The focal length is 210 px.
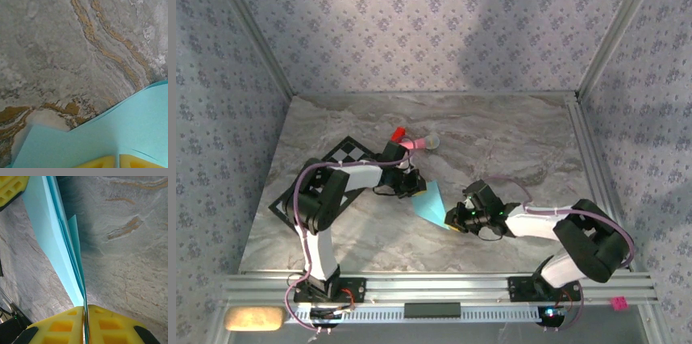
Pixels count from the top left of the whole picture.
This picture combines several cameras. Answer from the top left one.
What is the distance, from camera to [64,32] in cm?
6.1

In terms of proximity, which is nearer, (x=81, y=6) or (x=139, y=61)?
(x=81, y=6)

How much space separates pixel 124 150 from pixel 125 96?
0.084ft

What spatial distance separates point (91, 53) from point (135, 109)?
0.034 m

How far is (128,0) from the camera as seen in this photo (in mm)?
70

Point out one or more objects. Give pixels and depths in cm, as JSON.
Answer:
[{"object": "paper", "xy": [152, 118], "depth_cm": 9.6}]

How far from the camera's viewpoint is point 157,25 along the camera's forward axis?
0.081 m

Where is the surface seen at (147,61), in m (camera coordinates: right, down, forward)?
(0.026, -0.009, 0.084)

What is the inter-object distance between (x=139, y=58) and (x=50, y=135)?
1.71 inches

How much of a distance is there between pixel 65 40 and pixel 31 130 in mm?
28

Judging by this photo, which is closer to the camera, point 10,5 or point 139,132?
point 10,5

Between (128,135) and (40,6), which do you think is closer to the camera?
(40,6)

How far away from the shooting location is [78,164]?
8.0cm

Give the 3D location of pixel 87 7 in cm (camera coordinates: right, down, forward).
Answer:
(0.1, -2.2, 6.2)

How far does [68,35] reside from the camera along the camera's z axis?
0.203ft

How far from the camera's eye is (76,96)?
0.230ft

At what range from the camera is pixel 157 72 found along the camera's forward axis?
9.0 cm

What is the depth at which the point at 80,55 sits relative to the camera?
0.066 m
